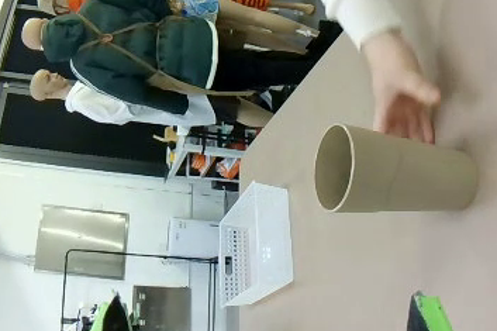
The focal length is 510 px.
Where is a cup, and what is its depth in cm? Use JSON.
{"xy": [394, 169], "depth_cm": 46.4}
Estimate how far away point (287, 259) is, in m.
0.979
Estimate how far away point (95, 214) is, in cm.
423.2
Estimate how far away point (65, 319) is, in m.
3.797
